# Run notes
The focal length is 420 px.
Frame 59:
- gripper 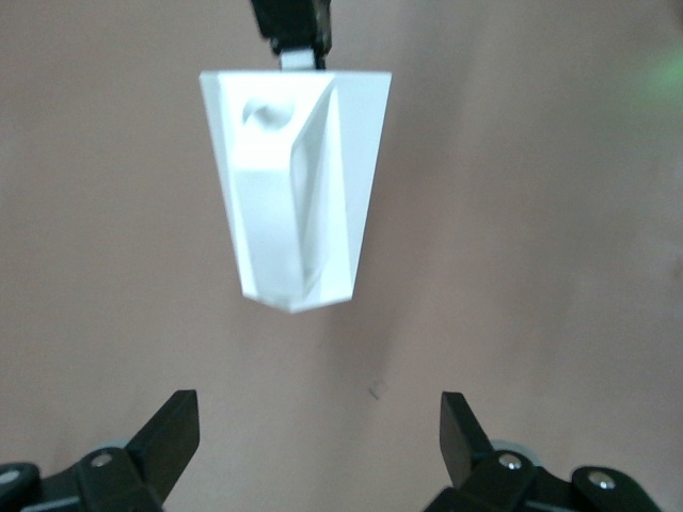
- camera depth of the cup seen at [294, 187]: 22.8 centimeters
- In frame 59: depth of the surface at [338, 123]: 24.6 centimeters
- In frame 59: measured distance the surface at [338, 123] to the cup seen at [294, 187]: 5.2 centimeters
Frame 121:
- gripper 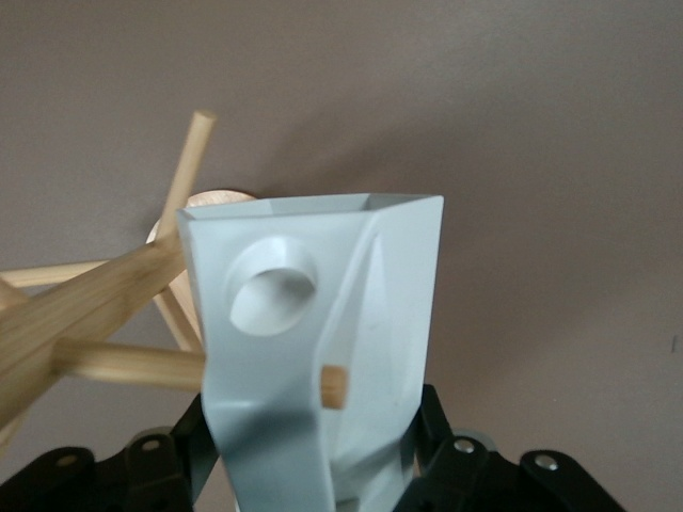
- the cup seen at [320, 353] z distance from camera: 9.8 centimeters
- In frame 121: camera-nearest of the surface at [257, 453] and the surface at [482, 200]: the surface at [257, 453]
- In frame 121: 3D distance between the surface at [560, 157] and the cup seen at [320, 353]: 37.8 centimeters
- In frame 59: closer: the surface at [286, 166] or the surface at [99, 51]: the surface at [286, 166]
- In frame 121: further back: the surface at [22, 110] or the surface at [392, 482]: the surface at [22, 110]
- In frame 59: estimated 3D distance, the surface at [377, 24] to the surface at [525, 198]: 31.5 centimeters
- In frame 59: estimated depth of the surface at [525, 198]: 56.4 centimeters
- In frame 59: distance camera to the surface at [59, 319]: 56.6 centimeters
